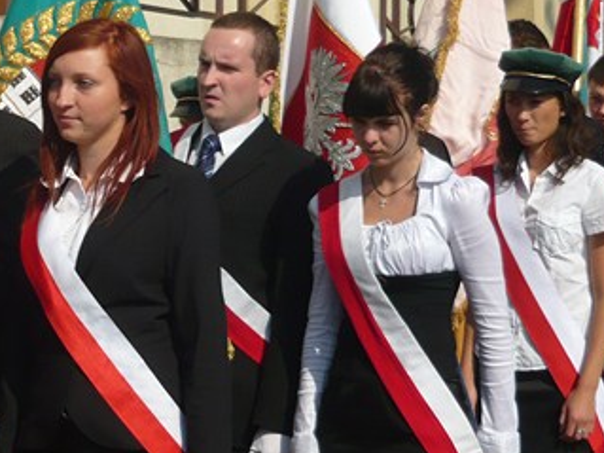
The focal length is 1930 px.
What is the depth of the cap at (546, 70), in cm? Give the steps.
Edge pixels: (498, 67), (582, 73)
Physical size ~ 21.9 cm
Size in pixels = sqrt((582 - 498)**2 + (73 - 67)**2) = 84 px
Distance = focal length * physical size / size in pixels = 1930 * 21.9 / 84 = 503.2 cm
